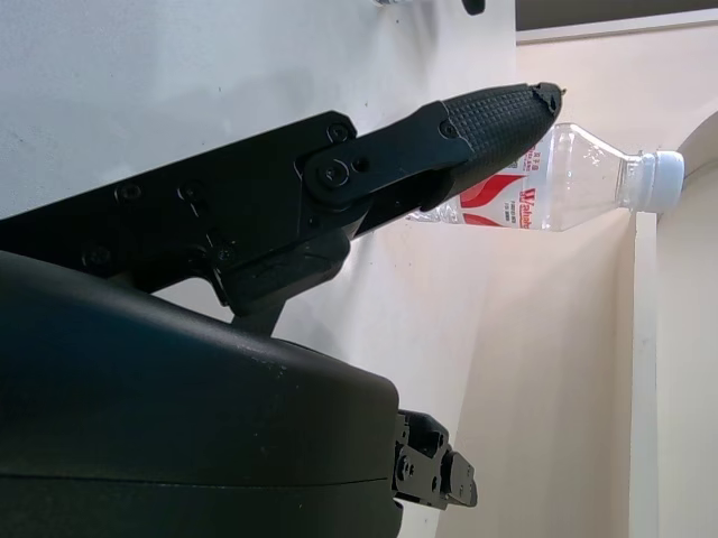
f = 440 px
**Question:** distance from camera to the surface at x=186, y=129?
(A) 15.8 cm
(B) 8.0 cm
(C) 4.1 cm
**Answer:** (A)

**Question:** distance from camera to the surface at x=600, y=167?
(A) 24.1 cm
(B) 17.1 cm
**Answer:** (A)

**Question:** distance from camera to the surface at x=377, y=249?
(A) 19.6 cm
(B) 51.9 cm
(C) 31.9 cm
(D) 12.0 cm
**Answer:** (C)

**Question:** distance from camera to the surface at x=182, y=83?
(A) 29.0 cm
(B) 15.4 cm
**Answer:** (B)

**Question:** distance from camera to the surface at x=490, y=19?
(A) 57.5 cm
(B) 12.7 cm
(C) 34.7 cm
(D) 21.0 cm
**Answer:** (A)

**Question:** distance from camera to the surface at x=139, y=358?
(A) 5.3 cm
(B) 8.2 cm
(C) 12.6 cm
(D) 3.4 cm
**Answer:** (A)

